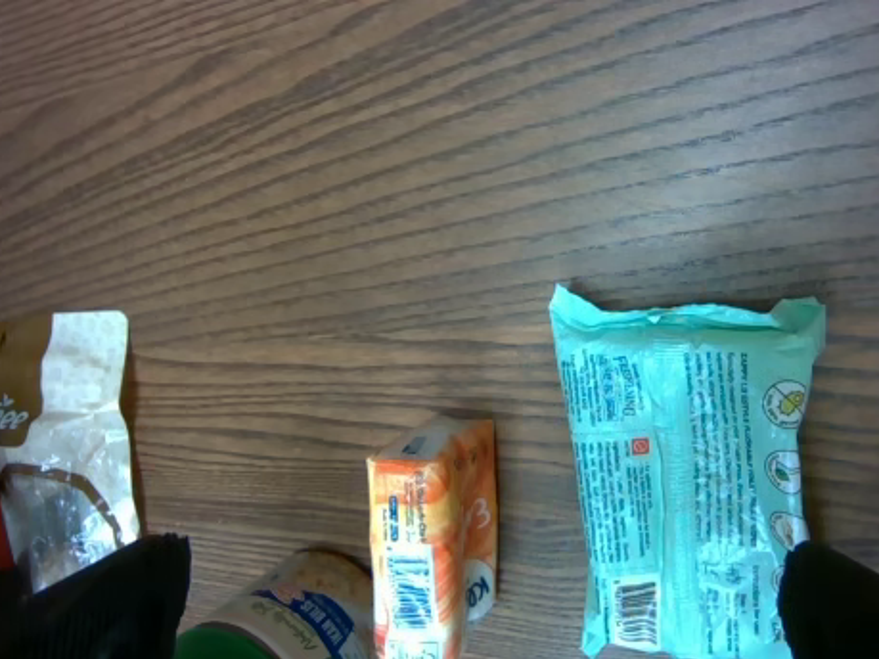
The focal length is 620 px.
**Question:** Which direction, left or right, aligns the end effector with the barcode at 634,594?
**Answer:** right

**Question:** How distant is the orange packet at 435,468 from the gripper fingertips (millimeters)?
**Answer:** approximately 93 mm

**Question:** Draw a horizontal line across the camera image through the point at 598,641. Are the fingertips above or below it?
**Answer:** above

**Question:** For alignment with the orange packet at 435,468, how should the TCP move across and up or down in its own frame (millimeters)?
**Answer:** left by 16 mm / down by 41 mm

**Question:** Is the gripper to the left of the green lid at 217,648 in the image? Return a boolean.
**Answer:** false

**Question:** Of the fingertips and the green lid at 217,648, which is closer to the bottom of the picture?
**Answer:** the green lid at 217,648

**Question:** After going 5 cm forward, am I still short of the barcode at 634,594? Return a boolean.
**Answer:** true

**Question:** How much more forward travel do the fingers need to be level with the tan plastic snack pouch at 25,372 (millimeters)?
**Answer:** approximately 192 mm

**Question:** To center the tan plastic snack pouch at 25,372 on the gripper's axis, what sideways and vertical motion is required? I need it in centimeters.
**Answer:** left by 22.5 cm / down by 6.6 cm

